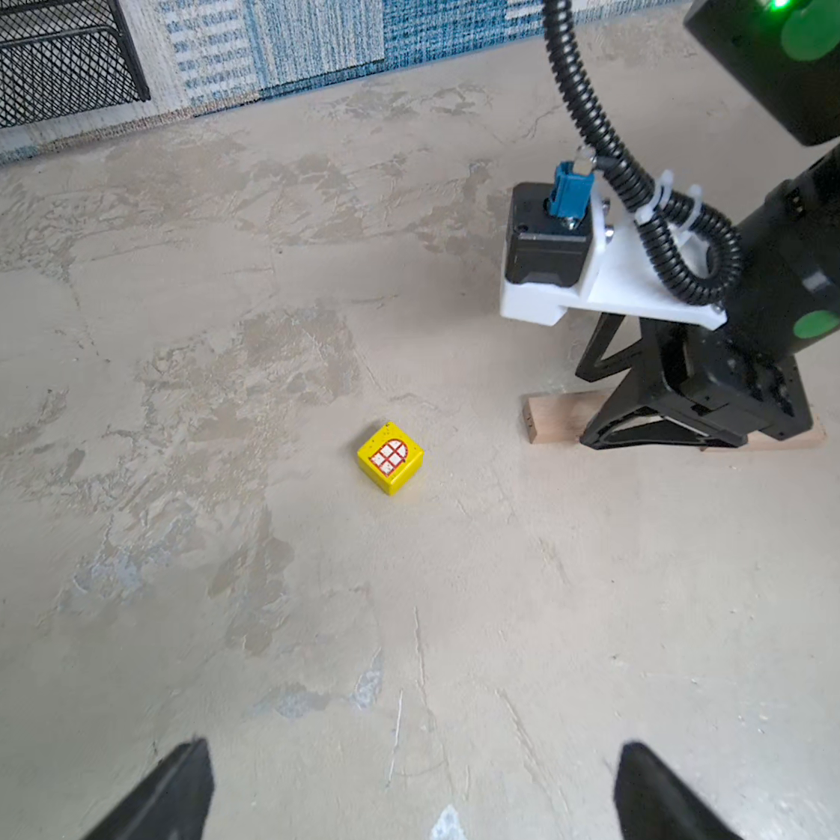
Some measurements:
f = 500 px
Can I get the width of the yellow cube seen at column 390, row 457 in centimeters? Digits only.
3.1
